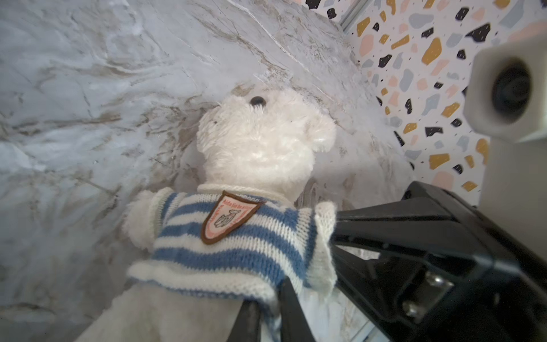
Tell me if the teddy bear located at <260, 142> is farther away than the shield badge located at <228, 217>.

yes

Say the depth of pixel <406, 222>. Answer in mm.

about 98 mm

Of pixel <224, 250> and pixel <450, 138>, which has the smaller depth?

pixel <224, 250>

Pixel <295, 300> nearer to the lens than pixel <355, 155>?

yes

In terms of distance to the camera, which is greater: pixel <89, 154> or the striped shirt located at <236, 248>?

pixel <89, 154>

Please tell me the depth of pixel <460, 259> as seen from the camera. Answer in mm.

about 80 mm

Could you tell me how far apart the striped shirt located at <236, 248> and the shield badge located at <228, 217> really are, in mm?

about 24 mm

